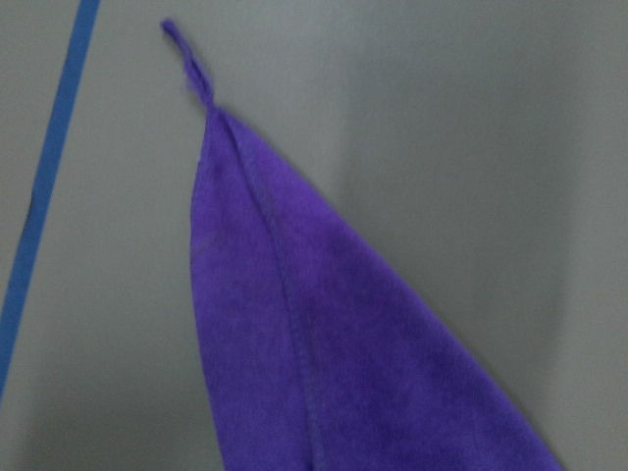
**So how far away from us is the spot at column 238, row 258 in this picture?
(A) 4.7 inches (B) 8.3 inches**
(B)

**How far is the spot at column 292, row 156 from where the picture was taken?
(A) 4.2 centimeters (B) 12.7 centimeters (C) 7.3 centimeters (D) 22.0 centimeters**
(D)

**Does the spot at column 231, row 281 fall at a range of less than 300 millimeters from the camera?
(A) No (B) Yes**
(B)

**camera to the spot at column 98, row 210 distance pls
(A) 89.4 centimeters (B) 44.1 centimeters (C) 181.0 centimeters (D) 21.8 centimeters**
(D)

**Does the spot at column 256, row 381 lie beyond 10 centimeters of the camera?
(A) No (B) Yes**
(B)

